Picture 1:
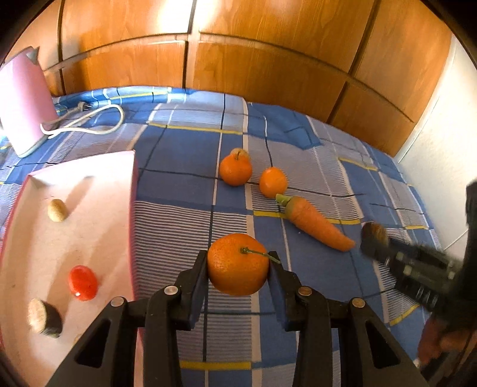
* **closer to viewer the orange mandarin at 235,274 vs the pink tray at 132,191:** the orange mandarin
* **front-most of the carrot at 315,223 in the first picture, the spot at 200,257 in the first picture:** the spot at 200,257 in the first picture
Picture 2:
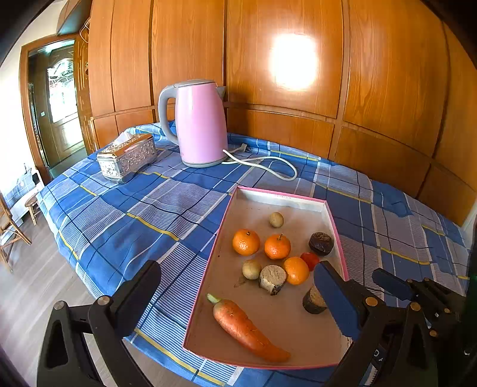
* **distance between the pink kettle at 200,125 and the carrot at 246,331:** 45 cm
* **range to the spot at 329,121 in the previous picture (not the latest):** 43 cm
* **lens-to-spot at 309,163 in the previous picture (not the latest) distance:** 29 cm
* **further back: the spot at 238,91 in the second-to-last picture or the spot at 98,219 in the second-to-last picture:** the spot at 238,91 in the second-to-last picture
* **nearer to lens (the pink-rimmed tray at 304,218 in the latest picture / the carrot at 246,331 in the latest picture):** the carrot
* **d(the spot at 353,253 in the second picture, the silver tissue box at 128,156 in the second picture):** 59 cm
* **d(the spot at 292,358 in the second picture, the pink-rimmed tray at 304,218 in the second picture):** 25 cm
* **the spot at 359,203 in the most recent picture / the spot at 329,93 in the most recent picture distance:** 33 cm
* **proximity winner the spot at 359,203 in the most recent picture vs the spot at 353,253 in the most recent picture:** the spot at 353,253 in the most recent picture
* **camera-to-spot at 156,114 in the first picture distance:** 28 cm
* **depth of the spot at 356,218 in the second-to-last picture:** 23 cm
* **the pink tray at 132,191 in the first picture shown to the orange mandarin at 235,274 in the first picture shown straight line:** 13 cm
